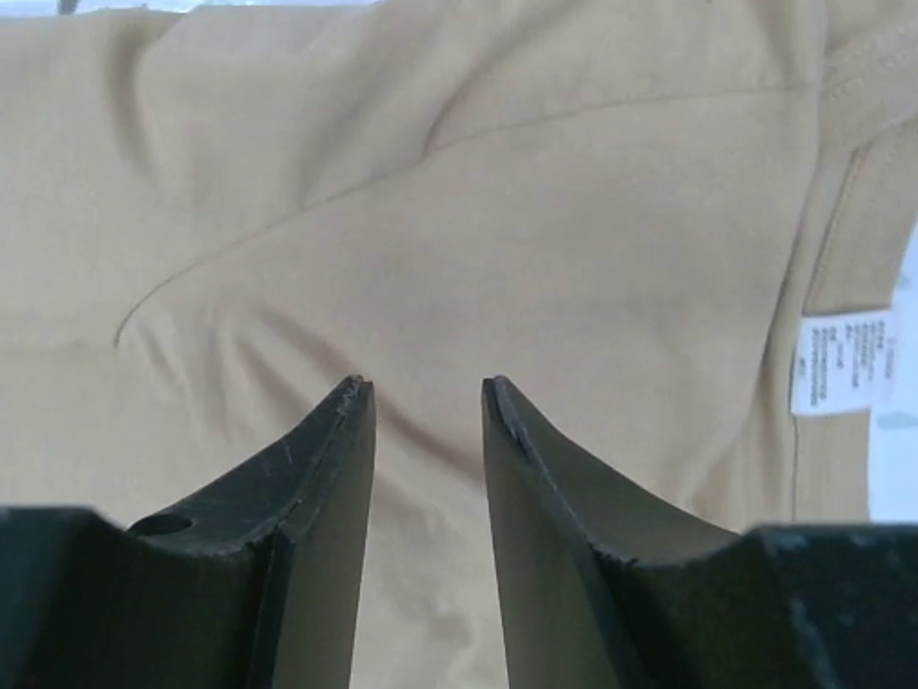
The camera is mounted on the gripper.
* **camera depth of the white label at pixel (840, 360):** 8.5 inches
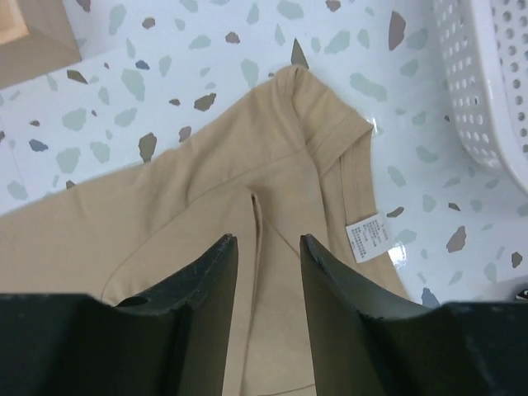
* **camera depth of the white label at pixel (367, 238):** 10.1 inches
